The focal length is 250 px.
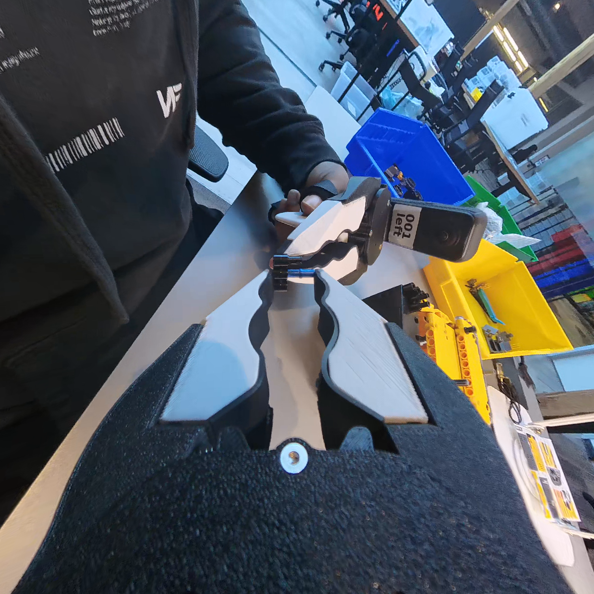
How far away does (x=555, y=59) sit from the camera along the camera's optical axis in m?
4.51

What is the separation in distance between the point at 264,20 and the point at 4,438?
3.62 metres

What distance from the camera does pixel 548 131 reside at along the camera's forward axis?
4839 millimetres

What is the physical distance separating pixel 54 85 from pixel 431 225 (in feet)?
0.82

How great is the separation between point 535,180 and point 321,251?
6.87 metres

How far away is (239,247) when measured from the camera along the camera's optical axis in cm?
26.9

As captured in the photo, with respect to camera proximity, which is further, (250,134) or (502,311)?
(502,311)

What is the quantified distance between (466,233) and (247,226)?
0.21 m

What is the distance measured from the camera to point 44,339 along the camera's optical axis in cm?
13.8

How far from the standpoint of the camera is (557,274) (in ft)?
12.75

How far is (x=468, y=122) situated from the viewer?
9.387 feet

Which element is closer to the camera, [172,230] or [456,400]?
[456,400]

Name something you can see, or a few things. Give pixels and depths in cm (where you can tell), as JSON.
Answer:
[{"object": "printed sheet", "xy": [546, 475], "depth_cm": 43.2}, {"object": "black block", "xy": [389, 302], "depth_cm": 22.7}, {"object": "blue pin", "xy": [300, 273], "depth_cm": 14.1}, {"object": "green bin", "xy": [501, 212]}, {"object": "yellow bin", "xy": [501, 289], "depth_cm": 61.1}, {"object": "grey table", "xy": [225, 244], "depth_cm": 26.1}]

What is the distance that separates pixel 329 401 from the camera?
0.240 ft

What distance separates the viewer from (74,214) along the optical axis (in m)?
0.11

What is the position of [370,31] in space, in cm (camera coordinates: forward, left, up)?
(241.8, -71.0, 257.4)

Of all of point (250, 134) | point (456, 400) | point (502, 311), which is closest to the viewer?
point (456, 400)

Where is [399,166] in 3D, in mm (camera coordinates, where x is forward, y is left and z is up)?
(676, -279, 354)
